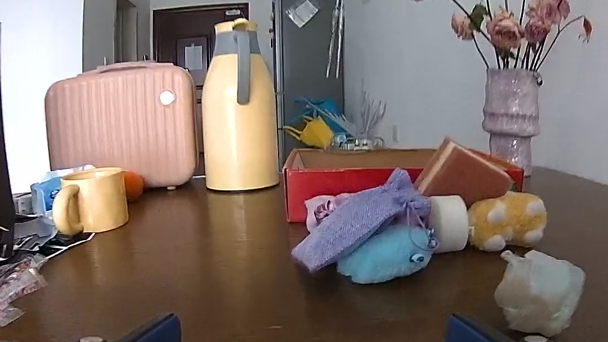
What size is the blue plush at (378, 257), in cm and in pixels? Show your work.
True span ≈ 8.6 cm
Endpoints: (338, 271), (429, 240)
Span in the image = √((429 − 338)² + (271 − 240)²) = 96 px
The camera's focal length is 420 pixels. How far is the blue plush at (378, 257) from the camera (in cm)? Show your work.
Depth = focal length × true span / span in the image = 420 × 8.6 / 96 = 37.6 cm
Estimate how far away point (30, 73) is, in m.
2.40
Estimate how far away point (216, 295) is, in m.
0.35
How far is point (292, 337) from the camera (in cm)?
28.4
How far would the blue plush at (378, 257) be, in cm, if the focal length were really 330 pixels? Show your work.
Depth = focal length × true span / span in the image = 330 × 8.6 / 96 = 29.6 cm
